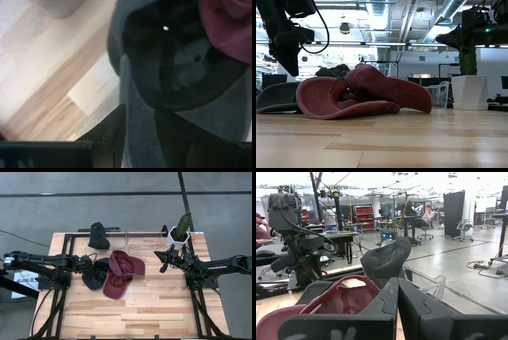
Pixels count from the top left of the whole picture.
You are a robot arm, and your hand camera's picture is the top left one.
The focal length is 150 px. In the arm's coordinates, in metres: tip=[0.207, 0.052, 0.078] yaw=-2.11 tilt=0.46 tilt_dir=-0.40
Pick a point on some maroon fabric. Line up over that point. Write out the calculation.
Maroon fabric: pixel (243, 28)
Going straight down, the gripper lands at: (140, 107)
Gap right in the picture ≈ 0.099 m
Gap up in the picture ≈ 0.077 m
Picture right, in the arm's axes = (cos(yaw), sin(yaw)) = (cos(-2.11), sin(-2.11)) = (-0.513, -0.858)
Picture up, in the arm's axes = (-sin(yaw), cos(yaw)) = (0.858, -0.513)
Move = gap right * picture right + gap up * picture up = 0.099 * (-0.513, -0.858) + 0.077 * (0.858, -0.513) = (0.015, -0.124) m
Goal = tip + move = (0.207, 0.052) + (0.015, -0.124) = (0.222, -0.072) m
Length of the move = sqrt(0.015^2 + (-0.124)^2) = 0.125 m
Already lined up (within 0.02 m)? 0.125 >= 0.02, so no
